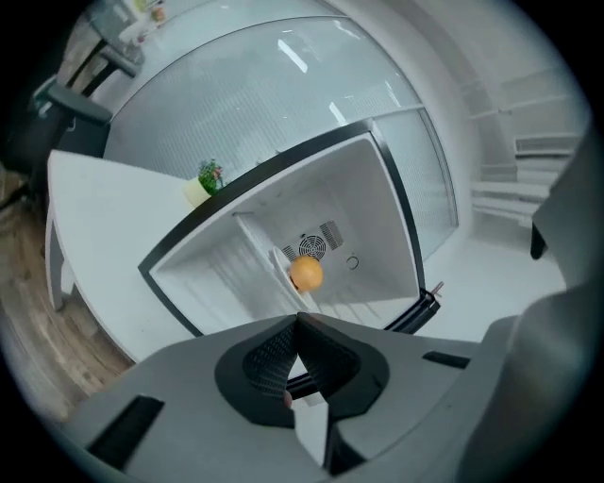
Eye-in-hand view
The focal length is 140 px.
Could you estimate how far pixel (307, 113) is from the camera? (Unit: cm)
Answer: approx. 57.0 centimeters
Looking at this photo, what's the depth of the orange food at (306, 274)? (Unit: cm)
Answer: approx. 25.2 centimeters
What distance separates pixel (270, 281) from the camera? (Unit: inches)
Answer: approx. 16.1 inches
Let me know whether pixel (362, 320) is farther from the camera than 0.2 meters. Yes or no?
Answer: yes
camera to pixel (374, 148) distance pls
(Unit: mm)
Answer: approx. 178 millimeters
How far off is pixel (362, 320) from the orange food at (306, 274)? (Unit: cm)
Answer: approx. 20.3 centimeters
